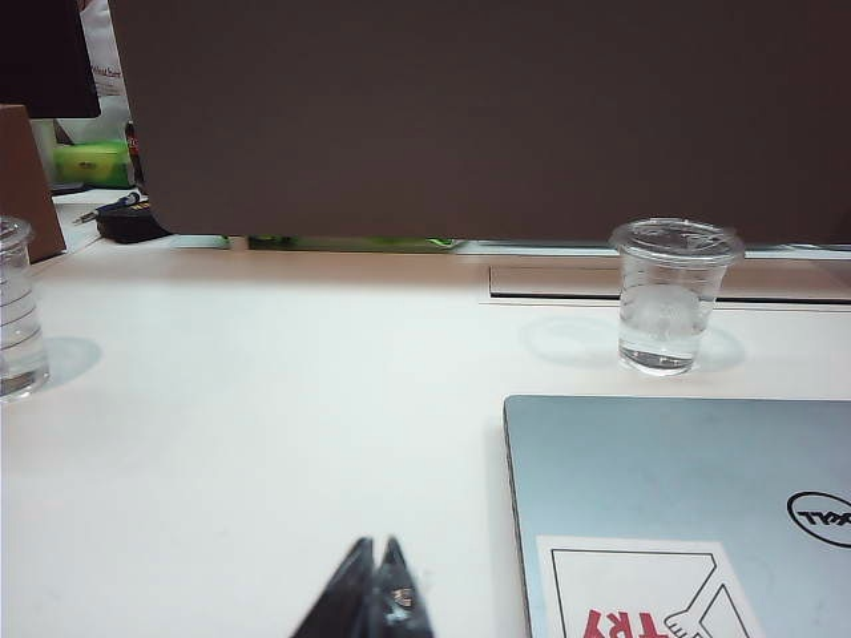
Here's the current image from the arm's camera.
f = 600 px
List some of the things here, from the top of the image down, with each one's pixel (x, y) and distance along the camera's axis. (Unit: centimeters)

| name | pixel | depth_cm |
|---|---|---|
| black monitor | [44, 59] | 81.5 |
| black monitor | [545, 120] | 66.4 |
| green box | [107, 164] | 98.6 |
| brown cardboard box | [24, 192] | 69.5 |
| black pouch | [132, 223] | 79.2 |
| clear plastic cup | [673, 270] | 43.7 |
| clear plastic cup | [24, 368] | 45.6 |
| silver laptop | [636, 517] | 31.2 |

